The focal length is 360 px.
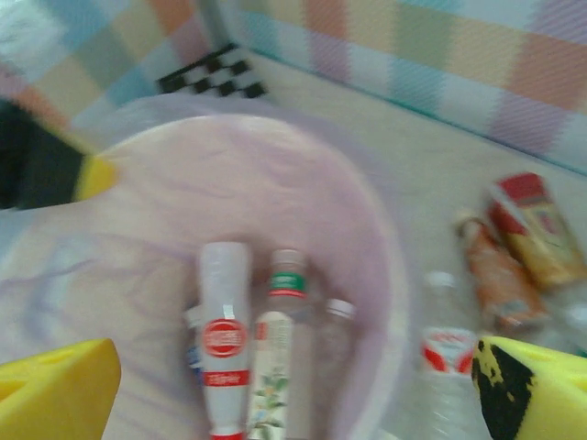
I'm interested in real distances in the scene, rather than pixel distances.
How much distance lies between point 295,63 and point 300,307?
542mm

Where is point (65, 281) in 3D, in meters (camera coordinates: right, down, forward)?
(-0.176, 0.048, 0.281)

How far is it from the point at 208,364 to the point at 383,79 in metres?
0.532

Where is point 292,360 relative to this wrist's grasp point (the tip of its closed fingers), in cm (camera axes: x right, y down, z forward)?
(0.1, 10.2, 26.1)

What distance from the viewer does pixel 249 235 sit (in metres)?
0.400

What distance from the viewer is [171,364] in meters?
0.388

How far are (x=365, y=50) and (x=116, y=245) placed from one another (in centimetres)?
50.6

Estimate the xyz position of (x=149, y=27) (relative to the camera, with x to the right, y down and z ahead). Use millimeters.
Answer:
(-276, -382, 702)

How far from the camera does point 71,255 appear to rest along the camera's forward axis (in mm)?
282

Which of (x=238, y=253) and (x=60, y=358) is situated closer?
(x=60, y=358)

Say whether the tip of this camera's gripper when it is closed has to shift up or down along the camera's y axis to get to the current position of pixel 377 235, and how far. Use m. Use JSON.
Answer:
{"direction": "up", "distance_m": 0.027}

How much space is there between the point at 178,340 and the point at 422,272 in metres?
0.320

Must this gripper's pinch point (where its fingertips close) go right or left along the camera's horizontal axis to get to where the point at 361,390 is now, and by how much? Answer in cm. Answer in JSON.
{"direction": "right", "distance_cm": 3.3}

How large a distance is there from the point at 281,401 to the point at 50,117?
62.9 centimetres

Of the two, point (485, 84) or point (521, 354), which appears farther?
point (485, 84)

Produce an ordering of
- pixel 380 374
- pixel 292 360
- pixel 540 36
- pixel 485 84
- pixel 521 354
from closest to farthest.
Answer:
pixel 521 354 < pixel 380 374 < pixel 292 360 < pixel 540 36 < pixel 485 84

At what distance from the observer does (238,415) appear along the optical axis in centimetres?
34.8

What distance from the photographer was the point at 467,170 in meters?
0.539

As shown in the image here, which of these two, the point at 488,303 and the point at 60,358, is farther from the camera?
the point at 488,303

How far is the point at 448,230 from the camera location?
1.646 ft

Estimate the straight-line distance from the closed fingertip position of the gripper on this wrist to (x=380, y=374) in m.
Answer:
0.091

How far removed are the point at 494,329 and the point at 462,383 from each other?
71 mm

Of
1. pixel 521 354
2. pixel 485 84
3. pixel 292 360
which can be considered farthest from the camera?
pixel 485 84

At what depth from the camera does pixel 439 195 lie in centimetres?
52.9

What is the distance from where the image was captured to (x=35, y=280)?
260mm

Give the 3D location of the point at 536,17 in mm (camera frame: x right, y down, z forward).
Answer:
(283, -233, 409)

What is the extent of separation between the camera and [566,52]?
1.367ft
